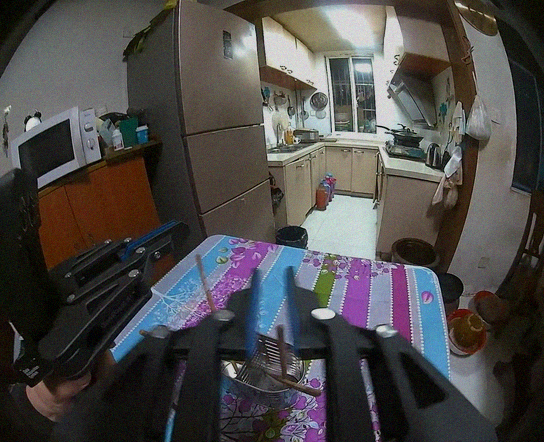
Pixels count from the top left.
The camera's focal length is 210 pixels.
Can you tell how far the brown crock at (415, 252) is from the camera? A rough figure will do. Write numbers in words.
one hundred thirty-two centimetres
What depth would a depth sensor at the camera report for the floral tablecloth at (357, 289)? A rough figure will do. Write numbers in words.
forty-seven centimetres
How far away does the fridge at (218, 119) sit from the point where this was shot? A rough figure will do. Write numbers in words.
eighty-four centimetres
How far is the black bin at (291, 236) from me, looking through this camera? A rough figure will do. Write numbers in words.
one hundred seventy-five centimetres
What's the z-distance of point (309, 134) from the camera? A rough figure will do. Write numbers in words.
two hundred sixty-nine centimetres
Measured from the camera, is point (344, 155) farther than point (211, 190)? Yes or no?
yes
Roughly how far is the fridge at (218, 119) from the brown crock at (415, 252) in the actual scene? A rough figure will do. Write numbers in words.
one hundred fifty-eight centimetres
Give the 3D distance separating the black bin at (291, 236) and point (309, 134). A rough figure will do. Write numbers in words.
one hundred sixty-nine centimetres
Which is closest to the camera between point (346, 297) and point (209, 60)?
point (346, 297)
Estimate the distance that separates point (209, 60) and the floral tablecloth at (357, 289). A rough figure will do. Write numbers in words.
one hundred five centimetres
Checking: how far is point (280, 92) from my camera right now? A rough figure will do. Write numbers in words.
two hundred forty-eight centimetres
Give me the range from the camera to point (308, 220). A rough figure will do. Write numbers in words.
two hundred forty-two centimetres
